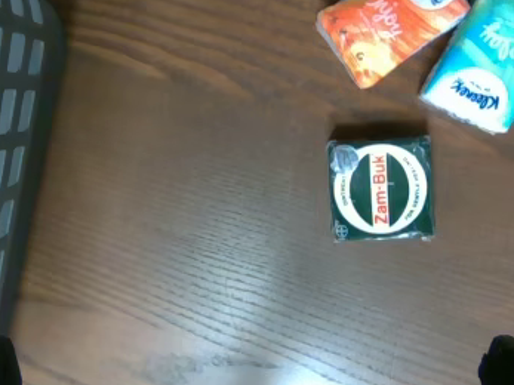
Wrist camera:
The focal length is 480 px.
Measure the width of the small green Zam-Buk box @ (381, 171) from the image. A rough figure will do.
approx. 6 centimetres
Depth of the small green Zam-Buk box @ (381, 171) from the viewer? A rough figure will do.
approx. 29 centimetres
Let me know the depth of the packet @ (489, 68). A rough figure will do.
approx. 27 centimetres
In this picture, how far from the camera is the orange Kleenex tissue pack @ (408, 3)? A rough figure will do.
approx. 27 centimetres
